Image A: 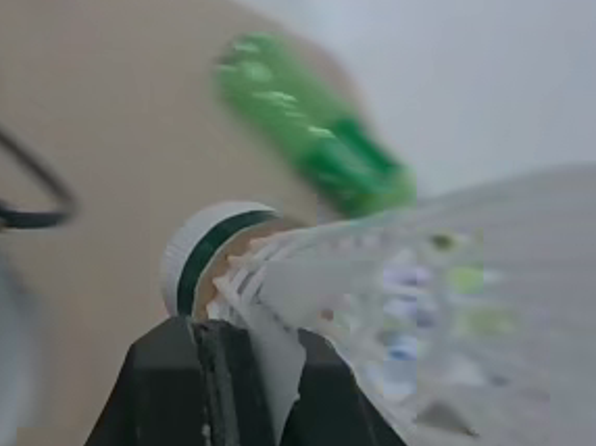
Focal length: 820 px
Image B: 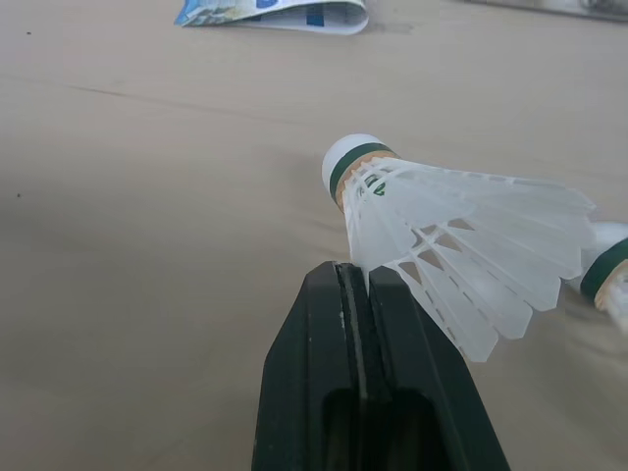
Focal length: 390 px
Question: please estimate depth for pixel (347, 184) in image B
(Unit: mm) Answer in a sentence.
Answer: That's 126 millimetres.

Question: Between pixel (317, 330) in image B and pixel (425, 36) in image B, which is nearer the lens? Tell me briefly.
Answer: Looks like pixel (317, 330) in image B.

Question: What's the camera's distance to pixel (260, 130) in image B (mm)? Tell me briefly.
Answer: Somewhere near 195 millimetres.

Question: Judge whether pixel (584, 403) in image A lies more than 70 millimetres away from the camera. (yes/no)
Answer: yes

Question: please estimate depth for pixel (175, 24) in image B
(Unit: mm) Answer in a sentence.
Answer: It's about 285 millimetres away.

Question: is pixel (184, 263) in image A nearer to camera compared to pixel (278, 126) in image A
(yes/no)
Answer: yes

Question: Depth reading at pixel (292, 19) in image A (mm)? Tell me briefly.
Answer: 910 millimetres from the camera.

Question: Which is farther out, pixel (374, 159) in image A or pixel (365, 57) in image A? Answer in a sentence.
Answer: Pixel (365, 57) in image A is more distant.

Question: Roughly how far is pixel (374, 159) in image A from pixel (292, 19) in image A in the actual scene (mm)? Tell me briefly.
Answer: Estimated: 290 millimetres.

